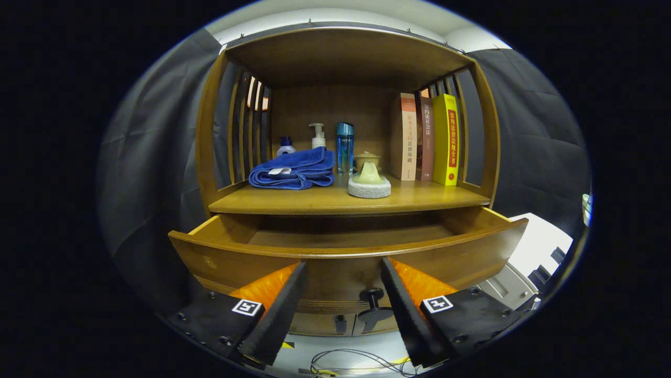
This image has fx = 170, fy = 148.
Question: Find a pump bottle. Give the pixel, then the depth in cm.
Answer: <317, 136>, 51.8 centimetres

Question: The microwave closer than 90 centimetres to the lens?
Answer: This image doesn't seem to have a microwave in it.

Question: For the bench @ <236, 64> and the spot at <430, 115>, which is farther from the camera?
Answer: I can't spot any bench.

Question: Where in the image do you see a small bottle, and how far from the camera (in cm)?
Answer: <285, 146>, 51.5 centimetres

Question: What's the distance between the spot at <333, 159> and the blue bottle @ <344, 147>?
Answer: Best guess: 12.7 centimetres.

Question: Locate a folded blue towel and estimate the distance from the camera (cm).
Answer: <294, 169>, 35.3 centimetres

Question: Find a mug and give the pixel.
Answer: There isn't a mug in this view.

